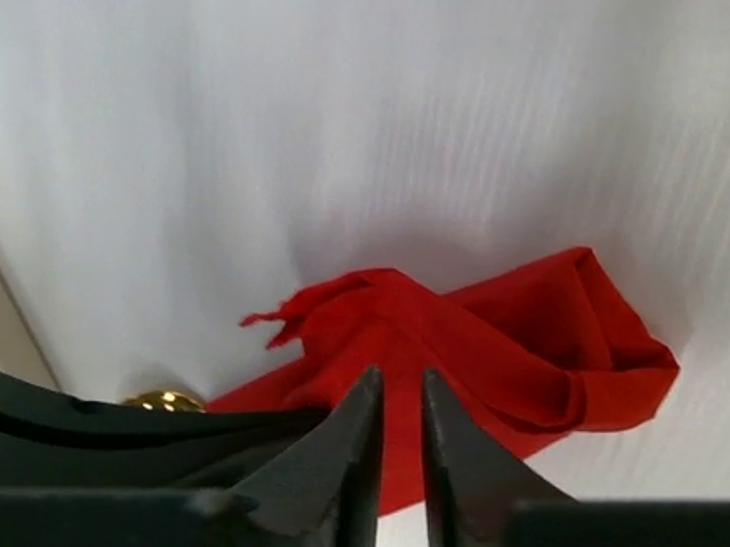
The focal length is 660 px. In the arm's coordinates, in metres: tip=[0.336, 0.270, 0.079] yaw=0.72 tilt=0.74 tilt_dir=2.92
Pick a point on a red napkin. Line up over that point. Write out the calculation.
Red napkin: pixel (544, 351)
Where the gripper would land: (457, 340)
Gap right in the picture ≈ 0.022 m
Gap up in the picture ≈ -0.002 m
Picture right, in the arm's axes = (cos(yaw), sin(yaw)) = (cos(0.72), sin(0.72)) = (0.752, 0.659)
Picture up, in the arm's axes = (-sin(yaw), cos(yaw)) = (-0.659, 0.752)
Move = gap right × picture right + gap up × picture up = 0.022 × (0.752, 0.659) + (-0.002) × (-0.659, 0.752) = (0.018, 0.013) m
Goal = tip + move = (0.336, 0.270) + (0.018, 0.013) = (0.354, 0.283) m
Length of the move = √(0.018² + 0.013²) = 0.022 m
Lined up before the move (within 0.02 m)? 0.022 ≥ 0.02, so no
